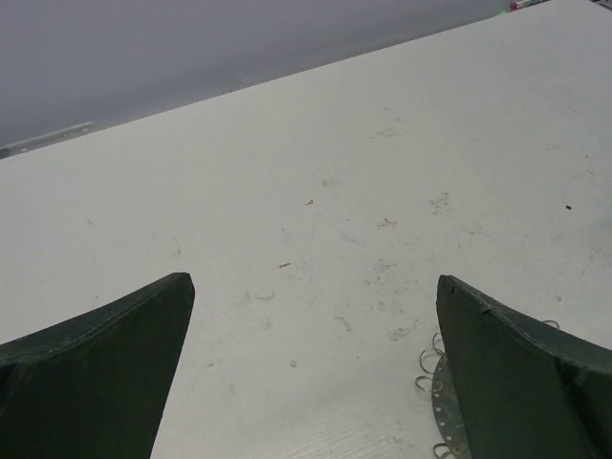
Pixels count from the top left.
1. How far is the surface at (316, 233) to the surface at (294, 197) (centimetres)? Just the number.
6.6
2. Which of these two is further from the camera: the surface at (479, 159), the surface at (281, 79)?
surface at (281, 79)
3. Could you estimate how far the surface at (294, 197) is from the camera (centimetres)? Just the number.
50.9
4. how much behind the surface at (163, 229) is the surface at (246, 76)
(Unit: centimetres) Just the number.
20.8
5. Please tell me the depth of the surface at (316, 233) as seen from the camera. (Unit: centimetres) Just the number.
46.8
